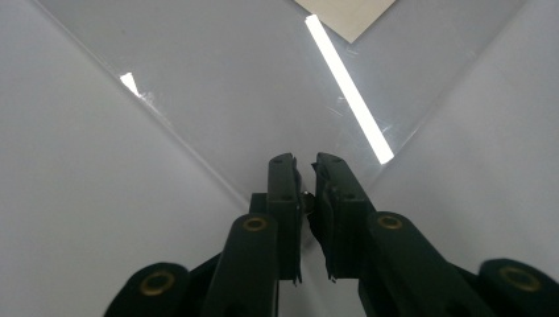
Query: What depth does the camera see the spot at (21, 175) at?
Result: Depth: 12.9 cm.
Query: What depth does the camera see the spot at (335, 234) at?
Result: Depth: 7.6 cm.
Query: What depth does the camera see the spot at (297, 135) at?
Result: Depth: 13.4 cm.
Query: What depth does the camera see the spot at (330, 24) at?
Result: Depth: 14.2 cm.
